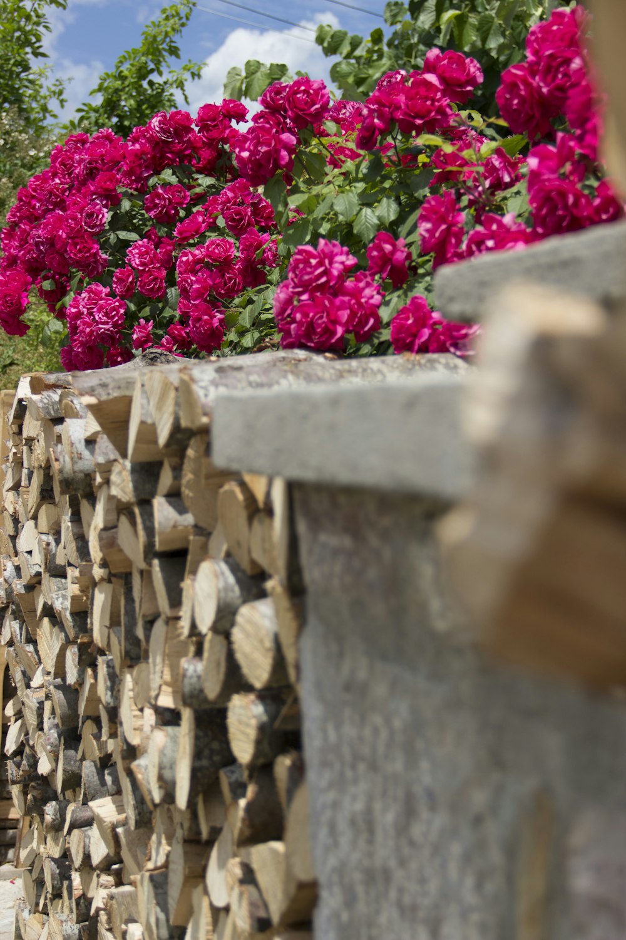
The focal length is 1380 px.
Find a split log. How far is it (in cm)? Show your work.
Position in the image: (200, 753)
Opposite edges: (185, 808), (212, 710)
Span in pixels = sqrt((212 - 185)**2 + (808 - 710)**2) = 102 px
Physical span ~ 15.0 cm
Depth = focal length * physical span / span in pixels = 1380 * 15.0 / 102 = 202.9 cm
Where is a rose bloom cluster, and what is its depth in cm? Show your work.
Position in the image: (417, 98)
Opposite edges: (355, 137), (477, 64)
Span in pixels = sqrt((477 - 355)**2 + (137 - 64)**2) = 142 px
Physical span ~ 24.6 cm
Depth = focal length * physical span / span in pixels = 1380 * 24.6 / 142 = 239.1 cm
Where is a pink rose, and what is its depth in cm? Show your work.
Position in the image: (429, 331)
Opposite edges: (391, 321), (470, 339)
Span in pixels = sqrt((470 - 391)**2 + (339 - 321)**2) = 81 px
Physical span ~ 12.8 cm
Depth = focal length * physical span / span in pixels = 1380 * 12.8 / 81 = 218.1 cm
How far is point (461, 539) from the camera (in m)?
1.149
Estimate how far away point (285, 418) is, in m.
1.426
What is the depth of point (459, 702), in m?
1.408
